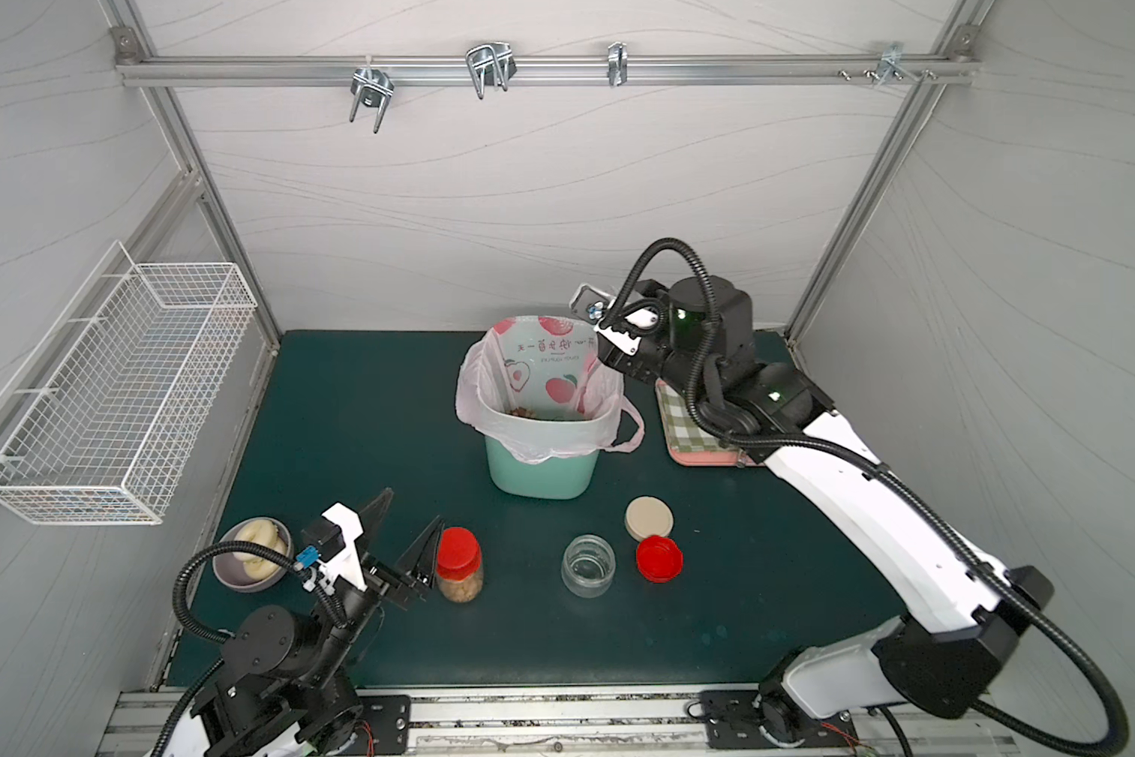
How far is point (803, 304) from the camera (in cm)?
120.2
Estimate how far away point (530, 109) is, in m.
0.898
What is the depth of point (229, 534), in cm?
85.9
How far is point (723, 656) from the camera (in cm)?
81.7
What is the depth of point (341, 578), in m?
0.569
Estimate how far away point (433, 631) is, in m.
0.830
